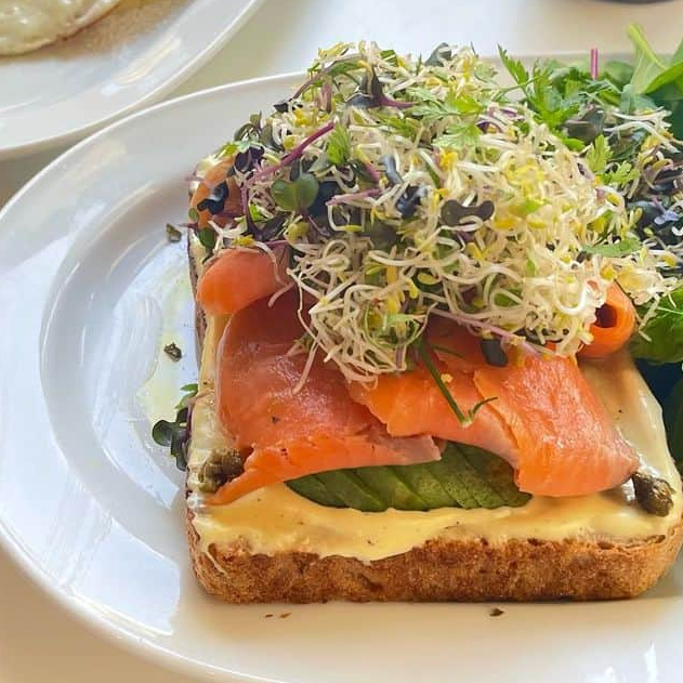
> Depth-wise, the point at (141, 258) or the toasted bread slice at (436, 539): which comes first?
The toasted bread slice at (436, 539).
> How far are the open-faced sandwich at (432, 343) and the toasted bread slice at (436, 539) from each other? A rough figure will do.
0.05 metres.
> Taking the point at (635, 562) as the reference, how far behind it is the point at (675, 134) in depth? A rough figure will do.
0.07 metres.
> Camera-wise, the point at (89, 239) or the open-faced sandwich at (432, 343), which is closer?
The open-faced sandwich at (432, 343).
> I want to know how far the point at (141, 258) is from the point at (89, 239). A rough figure will do.
0.02 metres.
